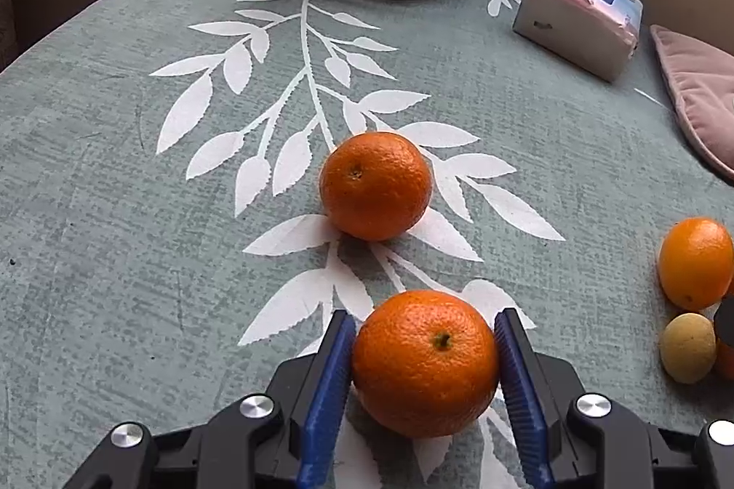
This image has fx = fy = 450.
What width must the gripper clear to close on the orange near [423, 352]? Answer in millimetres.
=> 36 millimetres
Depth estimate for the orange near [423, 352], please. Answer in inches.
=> 4.0 inches
